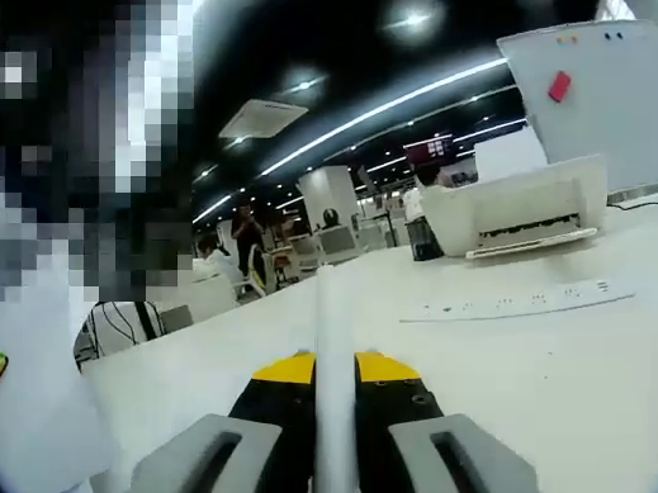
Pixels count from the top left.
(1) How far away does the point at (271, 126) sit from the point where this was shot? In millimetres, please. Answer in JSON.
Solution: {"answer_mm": 3257}
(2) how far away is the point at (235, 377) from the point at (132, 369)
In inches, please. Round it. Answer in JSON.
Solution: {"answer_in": 9}
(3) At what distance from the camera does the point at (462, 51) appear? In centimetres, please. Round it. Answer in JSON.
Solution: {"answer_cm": 240}
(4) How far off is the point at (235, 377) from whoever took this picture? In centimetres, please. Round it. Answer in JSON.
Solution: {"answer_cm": 27}
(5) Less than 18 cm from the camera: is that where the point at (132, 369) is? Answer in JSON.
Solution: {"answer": false}
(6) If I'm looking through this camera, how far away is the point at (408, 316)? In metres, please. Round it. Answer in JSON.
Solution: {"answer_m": 0.32}
